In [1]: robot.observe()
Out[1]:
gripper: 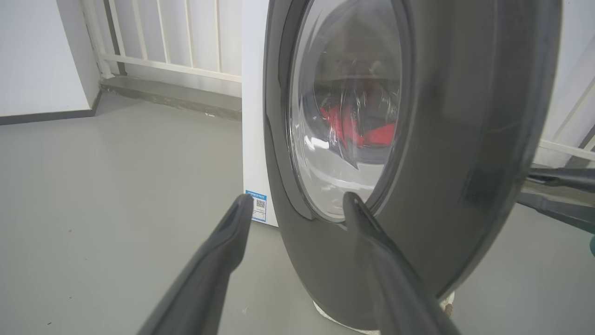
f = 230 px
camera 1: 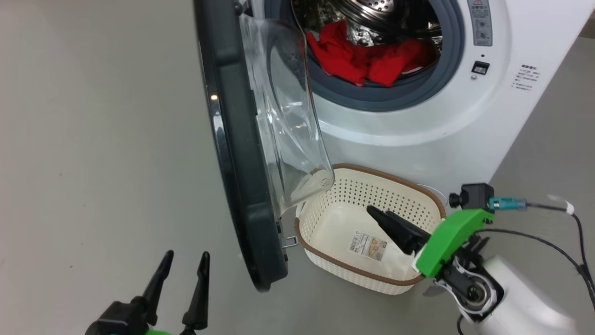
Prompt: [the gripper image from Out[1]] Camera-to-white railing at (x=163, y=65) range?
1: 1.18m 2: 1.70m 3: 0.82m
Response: 1

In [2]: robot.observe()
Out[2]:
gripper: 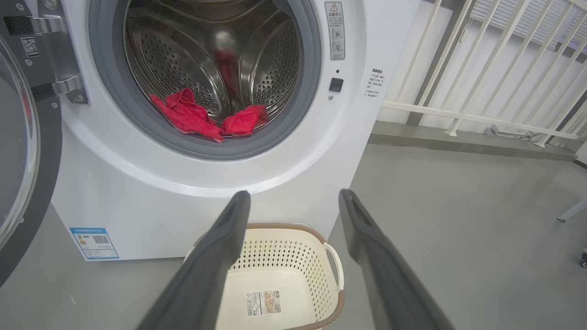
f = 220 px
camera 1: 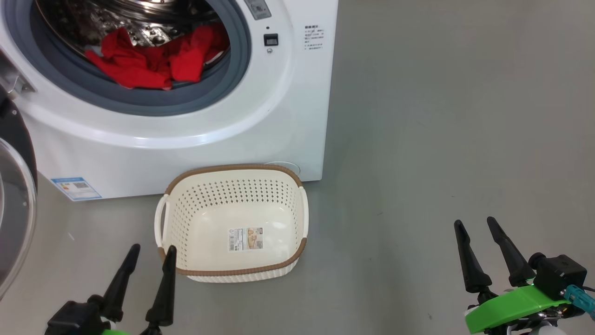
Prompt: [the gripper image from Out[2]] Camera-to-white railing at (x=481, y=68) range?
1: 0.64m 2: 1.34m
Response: 2

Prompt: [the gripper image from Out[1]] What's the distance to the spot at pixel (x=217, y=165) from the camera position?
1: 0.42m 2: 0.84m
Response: 2

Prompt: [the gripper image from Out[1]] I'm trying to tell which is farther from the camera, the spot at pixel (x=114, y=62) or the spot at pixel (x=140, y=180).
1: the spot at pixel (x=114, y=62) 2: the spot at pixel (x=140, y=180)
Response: 1

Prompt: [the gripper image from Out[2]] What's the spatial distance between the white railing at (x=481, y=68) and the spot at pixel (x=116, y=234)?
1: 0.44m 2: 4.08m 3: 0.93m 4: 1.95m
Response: 4

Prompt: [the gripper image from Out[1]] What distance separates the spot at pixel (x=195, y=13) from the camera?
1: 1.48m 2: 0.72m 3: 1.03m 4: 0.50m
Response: 3

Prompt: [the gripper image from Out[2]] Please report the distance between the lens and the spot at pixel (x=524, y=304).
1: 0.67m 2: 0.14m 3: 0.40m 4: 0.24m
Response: 1

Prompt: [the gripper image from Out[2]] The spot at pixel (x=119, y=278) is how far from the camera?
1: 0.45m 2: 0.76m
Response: 1

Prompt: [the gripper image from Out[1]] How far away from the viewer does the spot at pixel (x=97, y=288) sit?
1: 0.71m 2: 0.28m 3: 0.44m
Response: 3

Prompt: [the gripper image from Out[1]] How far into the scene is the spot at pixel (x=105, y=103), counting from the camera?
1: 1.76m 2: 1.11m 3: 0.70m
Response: 2

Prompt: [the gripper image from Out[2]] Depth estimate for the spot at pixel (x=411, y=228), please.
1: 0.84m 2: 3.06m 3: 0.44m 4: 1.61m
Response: 1

